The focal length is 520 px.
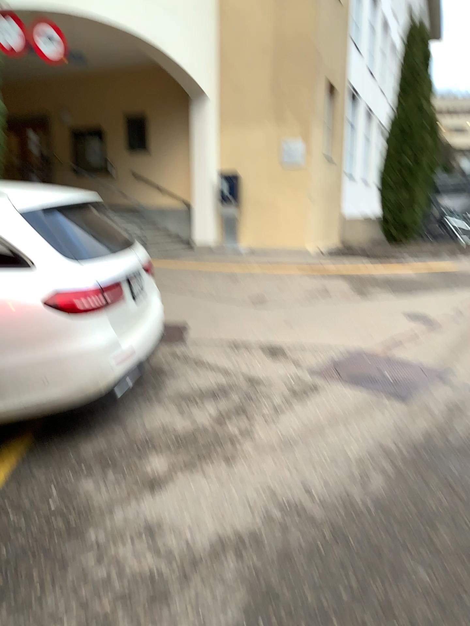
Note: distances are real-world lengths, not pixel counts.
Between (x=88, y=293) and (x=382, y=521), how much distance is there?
1.77m

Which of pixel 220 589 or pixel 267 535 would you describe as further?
pixel 267 535

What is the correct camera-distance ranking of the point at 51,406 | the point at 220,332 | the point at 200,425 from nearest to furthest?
the point at 51,406
the point at 200,425
the point at 220,332

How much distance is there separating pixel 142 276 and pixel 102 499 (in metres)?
1.49

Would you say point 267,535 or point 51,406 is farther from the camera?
point 51,406

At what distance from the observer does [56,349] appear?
8.44ft

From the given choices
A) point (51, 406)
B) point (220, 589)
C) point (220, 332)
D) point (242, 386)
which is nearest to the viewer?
point (220, 589)

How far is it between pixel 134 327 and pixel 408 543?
5.94 feet

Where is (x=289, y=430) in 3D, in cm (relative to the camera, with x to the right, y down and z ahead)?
(33, 76, 316)

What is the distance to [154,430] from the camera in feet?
10.1

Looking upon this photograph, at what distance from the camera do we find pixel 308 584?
1.93m

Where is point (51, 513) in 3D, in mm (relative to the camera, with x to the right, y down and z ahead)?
(-818, 930, 2330)

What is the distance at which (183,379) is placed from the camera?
384 centimetres

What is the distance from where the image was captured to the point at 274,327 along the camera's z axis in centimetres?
491

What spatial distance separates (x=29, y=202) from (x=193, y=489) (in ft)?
5.54

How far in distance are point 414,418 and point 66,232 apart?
2.41 meters

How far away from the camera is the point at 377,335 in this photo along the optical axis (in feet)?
15.4

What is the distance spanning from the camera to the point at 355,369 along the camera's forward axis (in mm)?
4031

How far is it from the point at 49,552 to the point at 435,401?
267 cm

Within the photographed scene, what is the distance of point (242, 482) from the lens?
258cm

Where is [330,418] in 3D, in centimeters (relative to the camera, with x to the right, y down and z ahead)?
(62, 72, 334)

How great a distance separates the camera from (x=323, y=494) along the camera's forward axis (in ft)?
8.13
